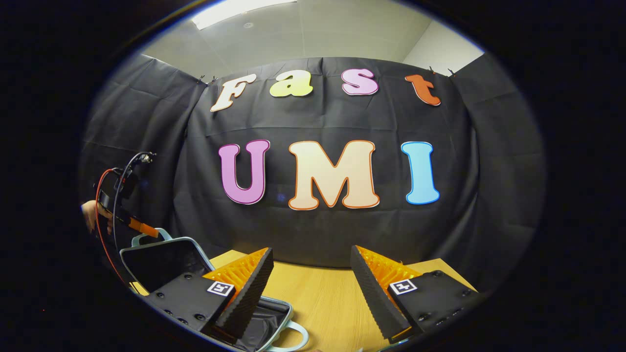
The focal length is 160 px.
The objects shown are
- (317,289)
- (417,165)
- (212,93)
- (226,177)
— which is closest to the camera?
(317,289)

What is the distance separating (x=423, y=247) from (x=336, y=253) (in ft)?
1.455

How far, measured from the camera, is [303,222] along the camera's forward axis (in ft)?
2.114

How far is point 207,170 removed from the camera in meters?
0.719

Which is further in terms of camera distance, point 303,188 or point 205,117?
point 205,117

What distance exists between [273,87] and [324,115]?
377 mm

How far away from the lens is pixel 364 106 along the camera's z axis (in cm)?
66.9

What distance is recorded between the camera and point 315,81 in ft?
2.326

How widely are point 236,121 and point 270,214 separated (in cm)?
58.3

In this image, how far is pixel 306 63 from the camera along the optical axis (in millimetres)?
734

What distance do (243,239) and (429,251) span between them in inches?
37.76

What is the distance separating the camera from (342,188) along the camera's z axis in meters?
0.643

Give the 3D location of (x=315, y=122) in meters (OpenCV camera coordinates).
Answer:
(0.013, -0.307, 0.688)

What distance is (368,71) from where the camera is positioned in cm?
67.0

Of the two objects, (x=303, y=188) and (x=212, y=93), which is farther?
(x=212, y=93)

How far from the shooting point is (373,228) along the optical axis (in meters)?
0.606

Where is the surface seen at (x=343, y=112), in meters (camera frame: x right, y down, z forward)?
(0.147, -0.373, 0.681)

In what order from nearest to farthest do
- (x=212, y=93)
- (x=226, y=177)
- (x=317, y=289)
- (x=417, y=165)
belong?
(x=317, y=289), (x=417, y=165), (x=226, y=177), (x=212, y=93)

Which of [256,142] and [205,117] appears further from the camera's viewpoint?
[205,117]

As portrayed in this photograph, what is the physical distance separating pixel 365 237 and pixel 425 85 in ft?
3.466

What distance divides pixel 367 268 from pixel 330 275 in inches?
24.19

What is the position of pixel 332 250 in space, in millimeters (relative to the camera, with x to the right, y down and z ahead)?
(88, 348, 627)

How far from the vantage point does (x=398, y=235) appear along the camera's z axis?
584 millimetres
